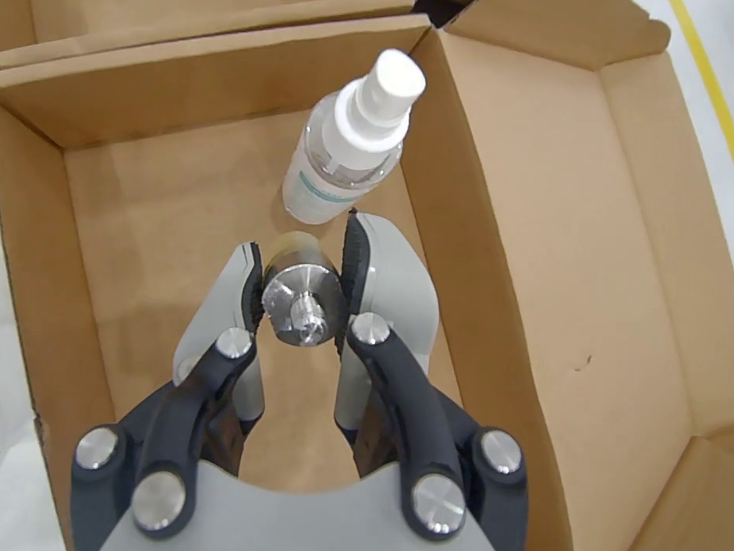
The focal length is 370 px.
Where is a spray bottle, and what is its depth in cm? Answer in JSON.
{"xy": [349, 151], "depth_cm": 12.8}
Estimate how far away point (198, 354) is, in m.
0.09
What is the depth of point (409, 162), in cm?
23.8
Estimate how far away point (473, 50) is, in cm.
19.9
